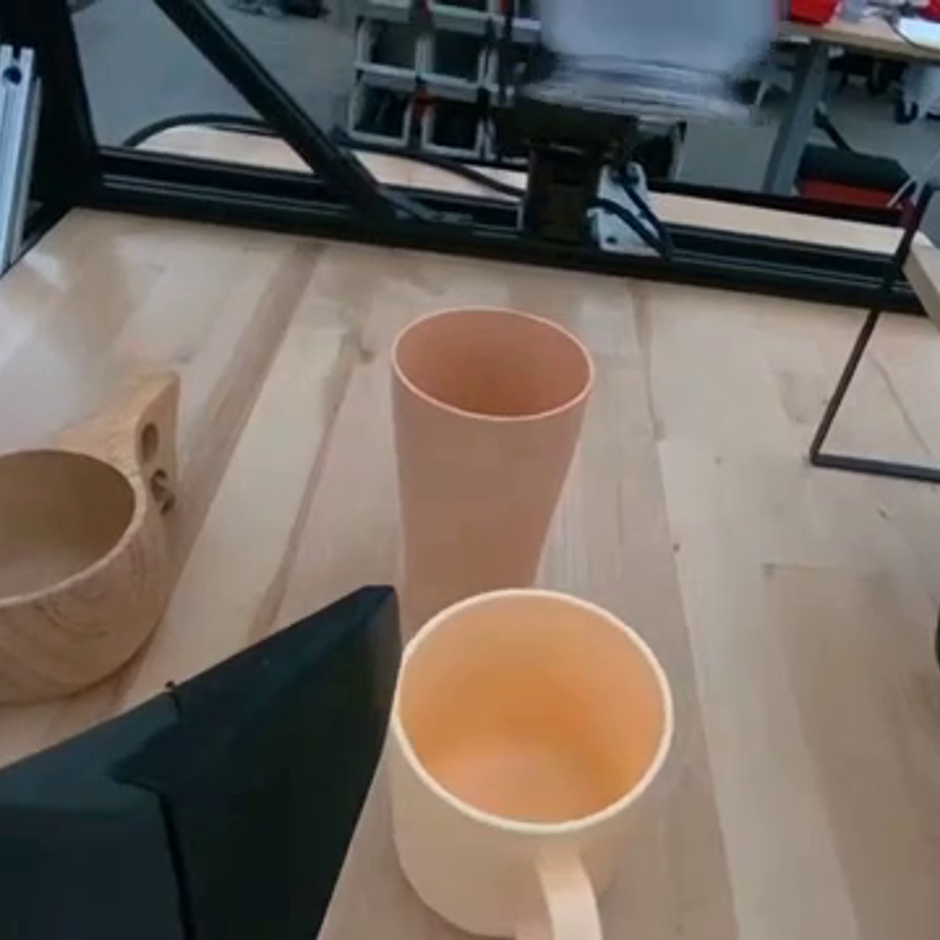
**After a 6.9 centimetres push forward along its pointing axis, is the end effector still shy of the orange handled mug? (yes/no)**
Yes.

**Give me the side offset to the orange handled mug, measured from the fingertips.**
Left: 3.1 centimetres.

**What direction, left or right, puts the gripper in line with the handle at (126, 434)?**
Left.

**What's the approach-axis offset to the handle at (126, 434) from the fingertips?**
Approximately 23.9 centimetres.

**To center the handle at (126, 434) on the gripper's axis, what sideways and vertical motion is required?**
Left: 20.4 centimetres, down: 5.2 centimetres.

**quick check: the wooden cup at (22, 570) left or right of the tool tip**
Left.

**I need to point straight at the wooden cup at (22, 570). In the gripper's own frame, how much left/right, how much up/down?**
Left: 25.0 centimetres, down: 10.6 centimetres.

